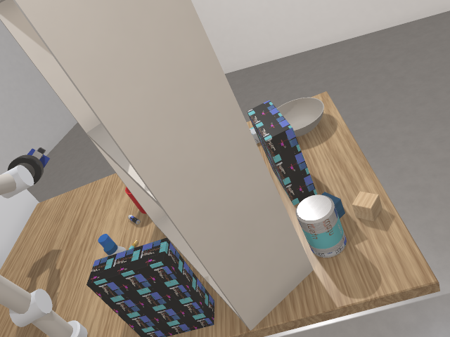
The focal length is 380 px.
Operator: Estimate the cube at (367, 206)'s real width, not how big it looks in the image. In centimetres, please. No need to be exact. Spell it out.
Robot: six centimetres
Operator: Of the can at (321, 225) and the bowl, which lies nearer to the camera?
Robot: the can
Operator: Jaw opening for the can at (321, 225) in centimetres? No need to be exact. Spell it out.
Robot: seven centimetres
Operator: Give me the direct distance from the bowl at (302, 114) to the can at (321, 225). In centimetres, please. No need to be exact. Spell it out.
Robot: fifty-five centimetres
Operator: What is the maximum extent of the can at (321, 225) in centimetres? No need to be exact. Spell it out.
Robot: twelve centimetres
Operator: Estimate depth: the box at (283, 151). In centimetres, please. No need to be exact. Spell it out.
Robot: eighty-two centimetres
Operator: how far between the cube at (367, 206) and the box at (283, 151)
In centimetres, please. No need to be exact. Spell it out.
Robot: twenty centimetres
